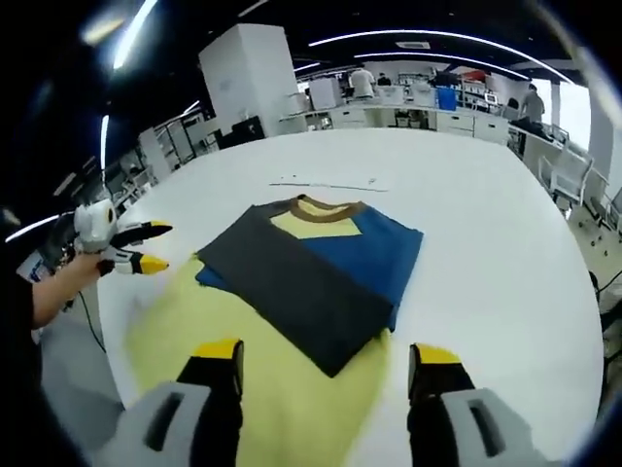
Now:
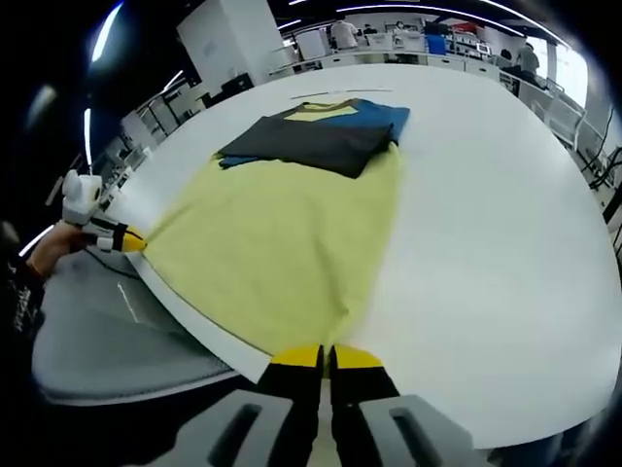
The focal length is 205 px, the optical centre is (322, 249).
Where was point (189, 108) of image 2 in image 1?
[204, 138]
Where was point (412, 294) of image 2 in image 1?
out of view
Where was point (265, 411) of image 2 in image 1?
on the gripper
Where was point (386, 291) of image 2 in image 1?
out of view
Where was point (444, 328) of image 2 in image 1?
out of view
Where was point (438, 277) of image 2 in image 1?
out of view
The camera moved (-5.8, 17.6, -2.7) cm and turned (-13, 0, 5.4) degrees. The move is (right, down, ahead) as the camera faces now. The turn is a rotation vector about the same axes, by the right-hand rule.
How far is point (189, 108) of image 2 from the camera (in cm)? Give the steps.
In image 1: (204, 138)
Lens distortion: too large to triangulate
Depth ≈ 389.2 cm
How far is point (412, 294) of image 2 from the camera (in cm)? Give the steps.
In image 1: out of view, so can't triangulate
Depth ≈ 12.4 cm
